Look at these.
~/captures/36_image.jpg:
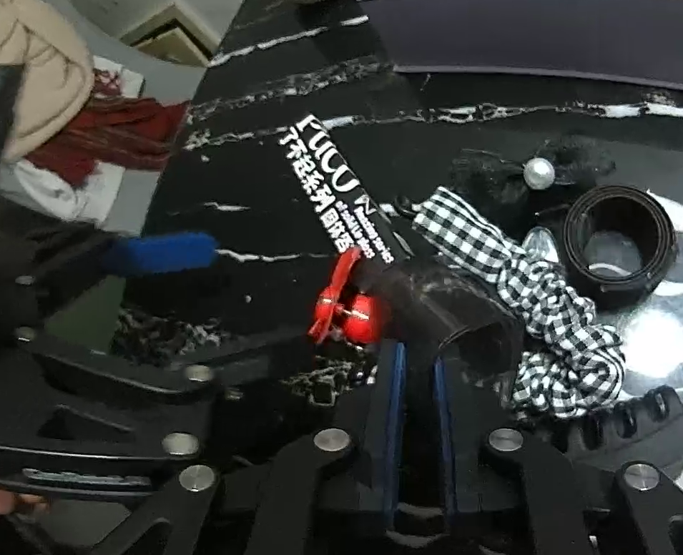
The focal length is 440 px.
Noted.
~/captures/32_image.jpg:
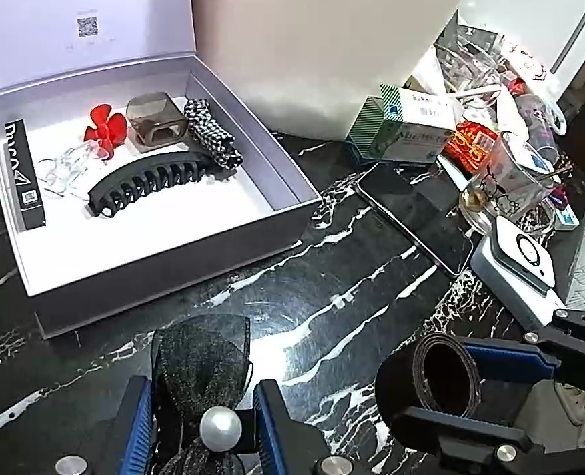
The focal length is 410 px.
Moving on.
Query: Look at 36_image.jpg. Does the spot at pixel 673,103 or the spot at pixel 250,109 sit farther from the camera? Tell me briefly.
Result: The spot at pixel 250,109 is the more distant one.
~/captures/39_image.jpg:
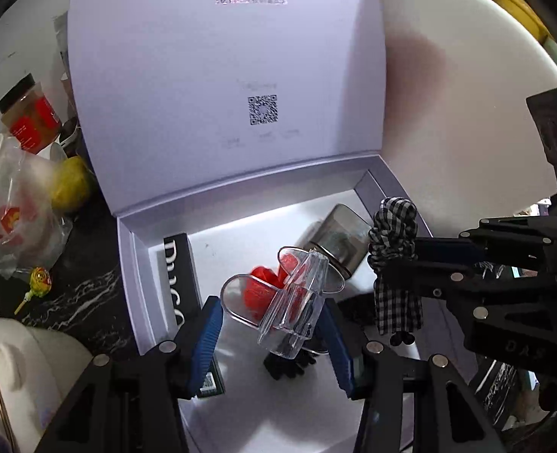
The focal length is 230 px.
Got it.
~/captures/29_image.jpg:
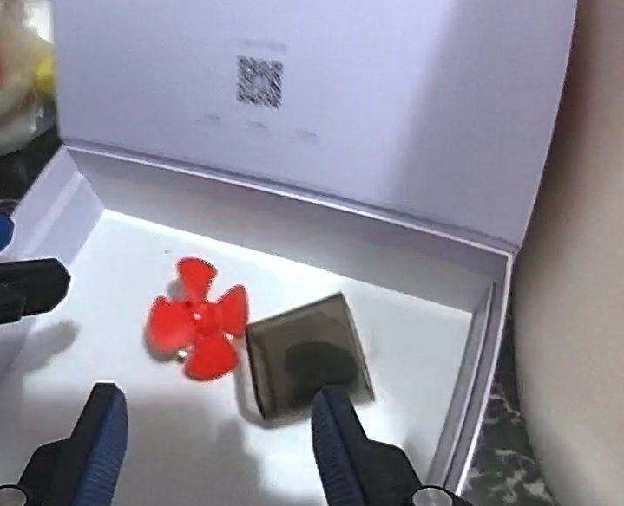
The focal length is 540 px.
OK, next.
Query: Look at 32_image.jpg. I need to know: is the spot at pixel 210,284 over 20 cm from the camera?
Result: Yes
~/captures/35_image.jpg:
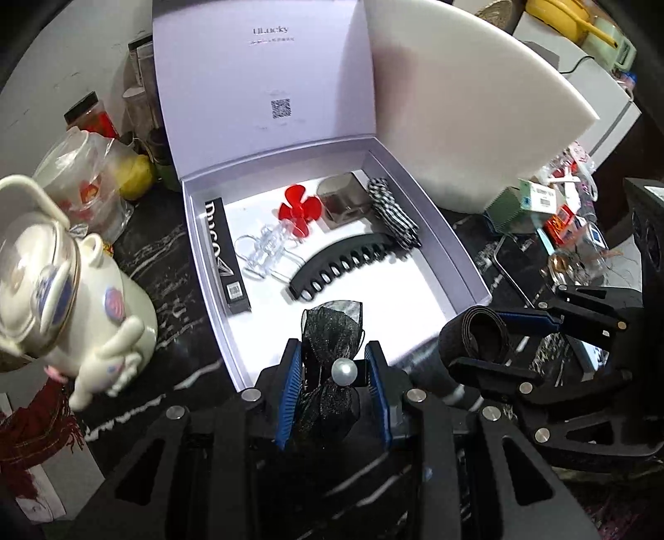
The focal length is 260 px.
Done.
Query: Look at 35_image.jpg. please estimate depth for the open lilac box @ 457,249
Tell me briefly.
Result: Around 22.5 cm.
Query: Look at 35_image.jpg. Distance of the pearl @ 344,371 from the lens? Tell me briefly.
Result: 9.5 cm or so.
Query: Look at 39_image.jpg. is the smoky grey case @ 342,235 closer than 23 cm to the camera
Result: Yes
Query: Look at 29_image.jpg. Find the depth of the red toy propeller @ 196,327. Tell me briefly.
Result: Close to 22.6 cm.
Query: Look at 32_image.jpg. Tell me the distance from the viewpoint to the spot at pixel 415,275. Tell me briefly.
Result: That's 39.1 cm.
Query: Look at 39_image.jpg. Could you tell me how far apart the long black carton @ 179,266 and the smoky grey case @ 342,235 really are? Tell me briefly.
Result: Around 12.1 cm, point to point.
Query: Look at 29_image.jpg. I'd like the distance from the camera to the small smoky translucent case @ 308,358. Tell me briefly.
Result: Its depth is about 20.6 cm.
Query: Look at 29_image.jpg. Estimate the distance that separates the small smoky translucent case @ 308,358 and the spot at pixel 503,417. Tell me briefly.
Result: approx 9.7 cm
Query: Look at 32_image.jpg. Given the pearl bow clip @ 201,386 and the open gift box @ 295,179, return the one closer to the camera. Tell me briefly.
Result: Pretty sure it's the pearl bow clip.
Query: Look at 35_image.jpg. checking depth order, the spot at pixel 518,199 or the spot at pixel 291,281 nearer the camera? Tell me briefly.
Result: The spot at pixel 291,281 is closer to the camera.
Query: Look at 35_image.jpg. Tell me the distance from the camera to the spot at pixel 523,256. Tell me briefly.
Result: Depth: 30.3 cm.
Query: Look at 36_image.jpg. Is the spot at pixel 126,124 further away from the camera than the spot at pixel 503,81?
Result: Yes
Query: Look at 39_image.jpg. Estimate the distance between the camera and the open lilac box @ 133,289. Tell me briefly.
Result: 11.9 cm.
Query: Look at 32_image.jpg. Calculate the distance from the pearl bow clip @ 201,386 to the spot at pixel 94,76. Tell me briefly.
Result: It's about 35.1 cm.
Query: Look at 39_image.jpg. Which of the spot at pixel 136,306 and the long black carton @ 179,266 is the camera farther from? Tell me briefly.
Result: My answer is the long black carton @ 179,266.
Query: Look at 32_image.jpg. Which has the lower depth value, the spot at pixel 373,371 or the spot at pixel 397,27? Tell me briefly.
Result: It looks like the spot at pixel 373,371 is nearer.
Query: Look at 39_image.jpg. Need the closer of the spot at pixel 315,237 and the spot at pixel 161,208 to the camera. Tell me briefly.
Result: The nearer one is the spot at pixel 161,208.
